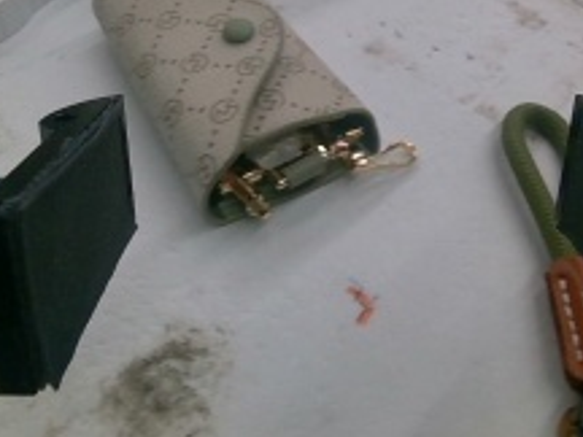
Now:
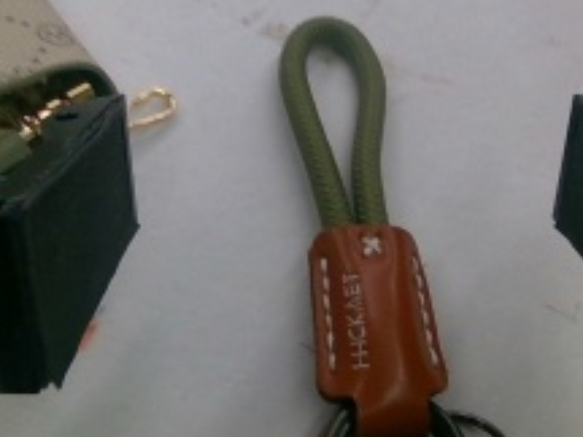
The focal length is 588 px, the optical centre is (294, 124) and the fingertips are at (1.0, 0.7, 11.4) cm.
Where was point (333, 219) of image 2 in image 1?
[563, 252]
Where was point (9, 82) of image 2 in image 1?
[321, 115]
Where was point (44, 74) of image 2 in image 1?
[343, 113]
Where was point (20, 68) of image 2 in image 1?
[329, 107]
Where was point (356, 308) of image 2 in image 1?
out of view
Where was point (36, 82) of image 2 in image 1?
[334, 119]
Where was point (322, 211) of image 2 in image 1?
[551, 246]
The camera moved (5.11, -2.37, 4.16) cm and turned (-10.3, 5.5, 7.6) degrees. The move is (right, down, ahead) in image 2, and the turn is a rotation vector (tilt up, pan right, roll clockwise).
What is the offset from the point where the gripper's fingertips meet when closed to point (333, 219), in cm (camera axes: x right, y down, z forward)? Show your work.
In image 1: (563, 252)
Lens distortion: small
Without the rotation = (563, 252) rotated by (10.3, -5.5, -7.6) degrees = (500, 111)
Disparity in x = 500 - 333 = 167 px
Pixels from centre = 500 - 294 = 206 px
Depth = (focal length * move right - pixels from centre * move ahead) / disparity = (588 * 5.11 - 206 * 4.16) / 167 = (3004.68 - 856.96) / 167 = 2147.72 / 167 = 12.9 cm
Right of the camera = (x - centre x) * depth / focal length = (333 - 294) * 12.9 / 588 = 0.9 cm
Down from the camera = (y - centre y) * depth / focal length = (219 - 124) * 12.9 / 588 = 2.1 cm
From the fingertips = (right, down, depth) - fingertips = (0.9, 2.1, 12.9) - (1.0, 0.7, 11.4) = (-0.1, 1.4, 1.5) cm
If I closed now, would that point be between the fingertips? maybe
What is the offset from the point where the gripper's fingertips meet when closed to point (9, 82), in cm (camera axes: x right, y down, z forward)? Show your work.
In image 1: (321, 115)
Lens distortion: small
Without the rotation = (321, 115) rotated by (10.3, -5.5, -7.6) degrees = (256, 8)
Disparity in x = 256 - 9 = 247 px
Pixels from centre = 256 - 294 = -38 px
Depth = (focal length * move right - pixels from centre * move ahead) / disparity = (588 * 5.11 - (-38) * 4.16) / 247 = (3004.68 - (-158.08)) / 247 = 3162.76 / 247 = 12.8 cm
Right of the camera = (x - centre x) * depth / focal length = (9 - 294) * 12.8 / 588 = -6.2 cm
Down from the camera = (y - centre y) * depth / focal length = (82 - 124) * 12.8 / 588 = -0.9 cm
From the fingertips = (right, down, depth) - fingertips = (-6.2, -0.9, 12.8) - (1.0, 0.7, 11.4) = (-7.2, -1.6, 1.4) cm
If I closed now, would that point be between the fingertips? no
